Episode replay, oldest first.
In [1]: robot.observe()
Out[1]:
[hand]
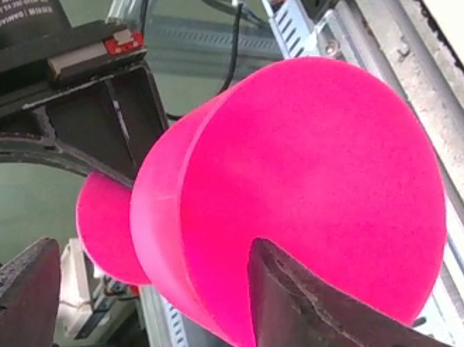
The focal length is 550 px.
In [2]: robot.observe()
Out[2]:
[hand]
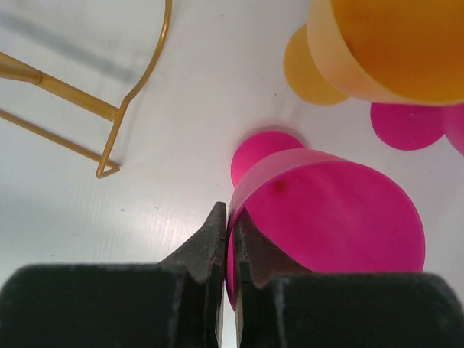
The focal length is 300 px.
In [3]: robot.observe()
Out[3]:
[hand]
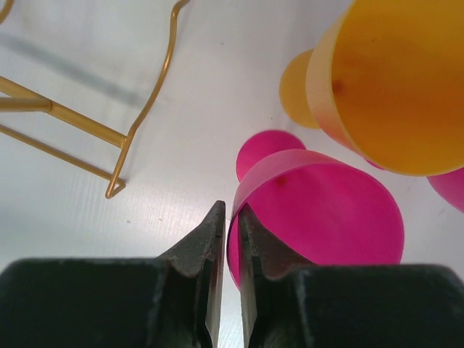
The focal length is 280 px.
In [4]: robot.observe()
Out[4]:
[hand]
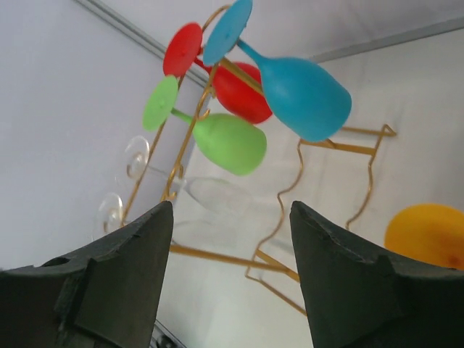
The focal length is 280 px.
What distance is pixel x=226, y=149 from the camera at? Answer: 15.6 in.
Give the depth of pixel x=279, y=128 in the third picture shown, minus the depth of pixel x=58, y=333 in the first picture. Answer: -28.7 in.
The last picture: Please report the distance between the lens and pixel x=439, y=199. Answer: 15.9 in.
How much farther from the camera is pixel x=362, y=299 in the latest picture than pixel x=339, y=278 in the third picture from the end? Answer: 1.3 in.
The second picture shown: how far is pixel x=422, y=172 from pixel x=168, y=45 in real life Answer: 10.4 in.
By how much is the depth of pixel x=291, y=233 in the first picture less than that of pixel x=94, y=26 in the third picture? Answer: 3.7 in.
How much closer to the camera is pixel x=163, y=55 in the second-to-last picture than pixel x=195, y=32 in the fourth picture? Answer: 3.1 in.
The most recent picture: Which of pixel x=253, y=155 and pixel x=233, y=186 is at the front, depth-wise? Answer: Pixel x=253, y=155.
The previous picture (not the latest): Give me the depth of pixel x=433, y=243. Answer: 12.2 in.
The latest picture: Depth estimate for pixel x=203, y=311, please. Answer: 25.4 in.
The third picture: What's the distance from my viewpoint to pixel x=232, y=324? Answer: 13.4 in.
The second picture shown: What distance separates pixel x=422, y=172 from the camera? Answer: 11.0 in.
